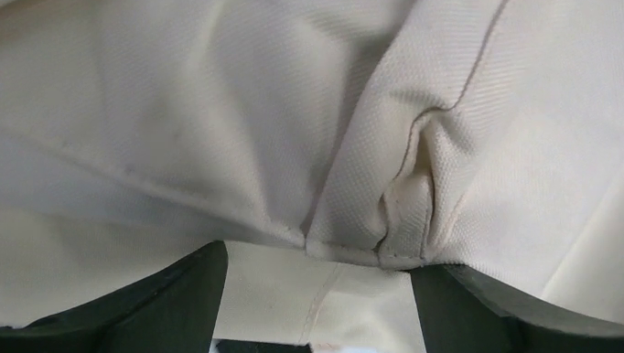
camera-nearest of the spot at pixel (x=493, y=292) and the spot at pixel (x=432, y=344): the spot at pixel (x=493, y=292)
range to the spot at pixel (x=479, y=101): 10.3 centimeters
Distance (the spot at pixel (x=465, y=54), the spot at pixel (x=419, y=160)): 2.9 centimeters
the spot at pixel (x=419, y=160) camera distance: 10.5 centimeters
